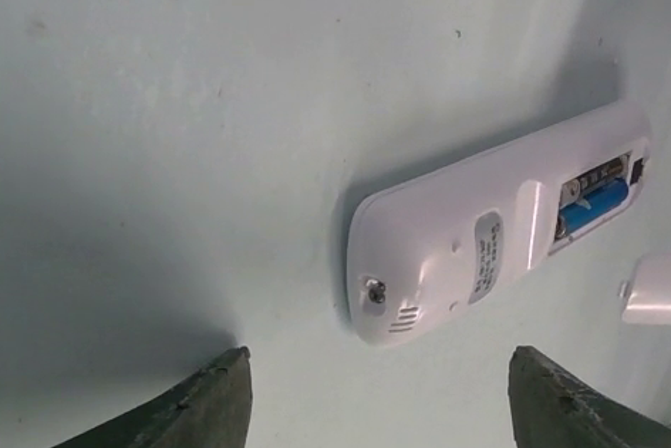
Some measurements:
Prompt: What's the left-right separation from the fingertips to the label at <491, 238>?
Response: 3.1 cm to the right to line up with the label at <491, 238>.

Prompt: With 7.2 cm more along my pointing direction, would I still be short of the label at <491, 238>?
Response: No

